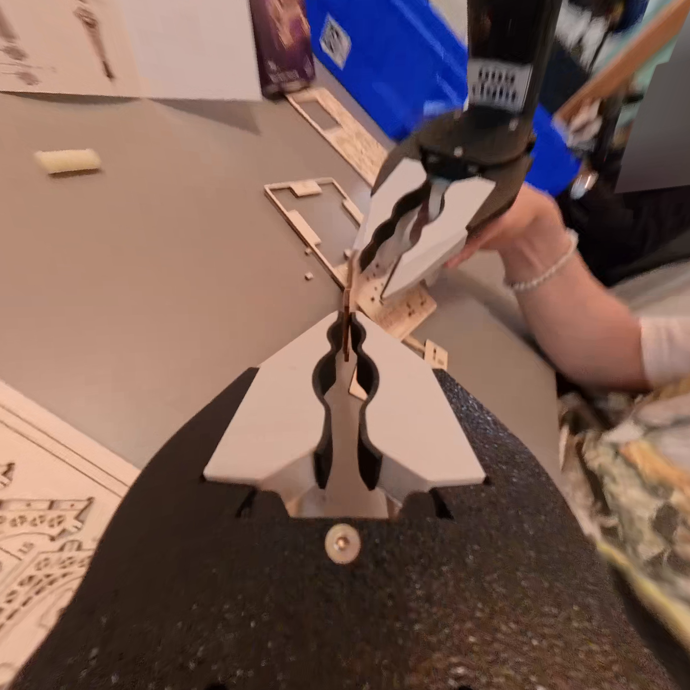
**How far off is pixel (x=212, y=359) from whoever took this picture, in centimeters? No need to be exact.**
16

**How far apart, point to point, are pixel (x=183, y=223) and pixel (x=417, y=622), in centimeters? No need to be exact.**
22

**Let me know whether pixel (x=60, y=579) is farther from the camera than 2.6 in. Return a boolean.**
True

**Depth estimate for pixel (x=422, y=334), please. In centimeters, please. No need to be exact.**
26

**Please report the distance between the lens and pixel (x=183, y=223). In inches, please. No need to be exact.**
7

